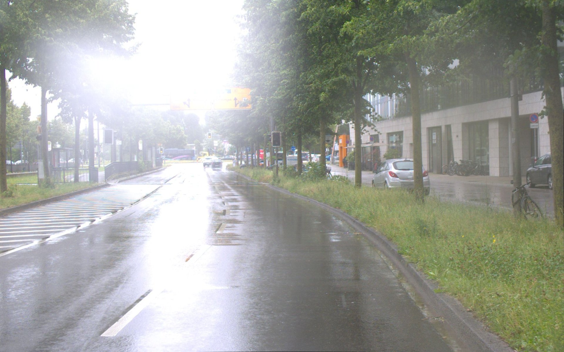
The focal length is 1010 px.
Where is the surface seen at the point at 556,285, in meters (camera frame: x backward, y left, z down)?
(-10.22, -2.80, 1.14)

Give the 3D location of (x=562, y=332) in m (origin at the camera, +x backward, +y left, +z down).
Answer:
(-7.42, -2.08, 1.17)

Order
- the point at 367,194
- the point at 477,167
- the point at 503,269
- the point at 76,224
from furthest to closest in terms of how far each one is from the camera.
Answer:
the point at 477,167
the point at 367,194
the point at 76,224
the point at 503,269

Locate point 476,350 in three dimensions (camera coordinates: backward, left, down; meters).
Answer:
(-8.16, -1.59, 1.43)

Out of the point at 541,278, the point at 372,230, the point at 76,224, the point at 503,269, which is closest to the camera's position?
the point at 541,278

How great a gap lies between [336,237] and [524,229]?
140 ft

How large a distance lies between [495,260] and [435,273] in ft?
3.17

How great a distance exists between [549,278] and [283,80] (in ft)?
140

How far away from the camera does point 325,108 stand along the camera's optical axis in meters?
44.4

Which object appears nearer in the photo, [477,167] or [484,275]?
[484,275]

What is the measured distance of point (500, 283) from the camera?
34.2ft

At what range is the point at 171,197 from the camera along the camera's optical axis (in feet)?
261

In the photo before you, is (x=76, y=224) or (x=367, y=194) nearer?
(x=76, y=224)

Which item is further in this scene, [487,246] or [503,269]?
[487,246]

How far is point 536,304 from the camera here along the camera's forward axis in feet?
27.0

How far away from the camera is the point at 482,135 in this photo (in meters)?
69.3

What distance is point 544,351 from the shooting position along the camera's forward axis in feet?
23.5

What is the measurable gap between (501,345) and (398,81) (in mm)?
24840

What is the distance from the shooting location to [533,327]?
7656 millimetres

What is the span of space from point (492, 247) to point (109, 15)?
32.2 m

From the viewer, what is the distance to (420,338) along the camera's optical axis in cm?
880

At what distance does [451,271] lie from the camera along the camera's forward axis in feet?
38.2

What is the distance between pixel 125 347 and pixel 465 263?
4774 millimetres
